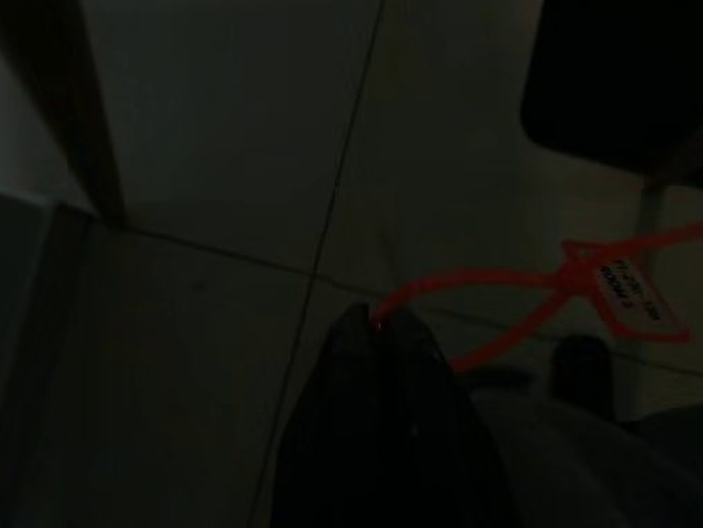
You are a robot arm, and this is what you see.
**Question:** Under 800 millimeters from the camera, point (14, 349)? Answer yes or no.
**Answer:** yes

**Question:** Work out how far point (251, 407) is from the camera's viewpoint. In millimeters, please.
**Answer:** 645

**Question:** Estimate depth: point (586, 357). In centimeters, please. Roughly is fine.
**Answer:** 66

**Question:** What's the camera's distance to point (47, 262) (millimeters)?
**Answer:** 558

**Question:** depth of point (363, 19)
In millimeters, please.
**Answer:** 681

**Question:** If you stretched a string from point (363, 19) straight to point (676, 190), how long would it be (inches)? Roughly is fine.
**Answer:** 17

